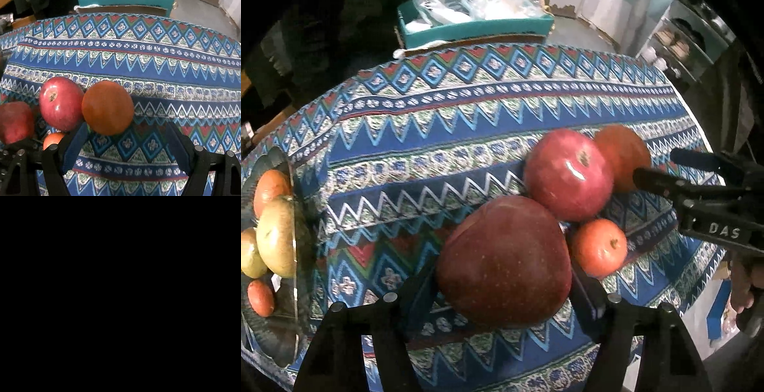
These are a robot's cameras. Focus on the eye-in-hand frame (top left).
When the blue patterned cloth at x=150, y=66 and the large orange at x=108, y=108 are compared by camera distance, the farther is the blue patterned cloth.
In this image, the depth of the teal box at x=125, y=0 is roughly 31.5 cm.
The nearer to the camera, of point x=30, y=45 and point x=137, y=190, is point x=137, y=190.
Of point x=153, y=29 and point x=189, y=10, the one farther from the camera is point x=189, y=10.
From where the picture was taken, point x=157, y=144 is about 16.2 cm away.
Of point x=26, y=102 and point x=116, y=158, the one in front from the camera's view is point x=116, y=158.
